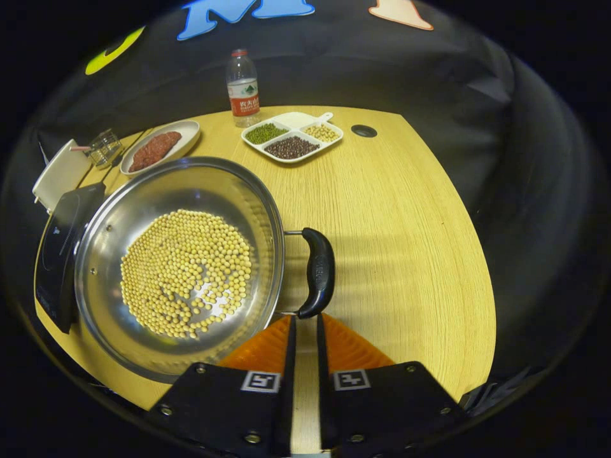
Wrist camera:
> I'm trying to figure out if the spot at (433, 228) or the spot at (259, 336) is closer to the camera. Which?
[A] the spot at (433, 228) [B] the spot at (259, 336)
[B]
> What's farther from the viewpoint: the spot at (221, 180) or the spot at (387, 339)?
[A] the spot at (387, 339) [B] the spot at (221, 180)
[B]
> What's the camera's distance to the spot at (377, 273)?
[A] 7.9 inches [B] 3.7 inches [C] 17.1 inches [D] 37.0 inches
[A]
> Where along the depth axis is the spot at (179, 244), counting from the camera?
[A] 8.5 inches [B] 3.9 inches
[A]
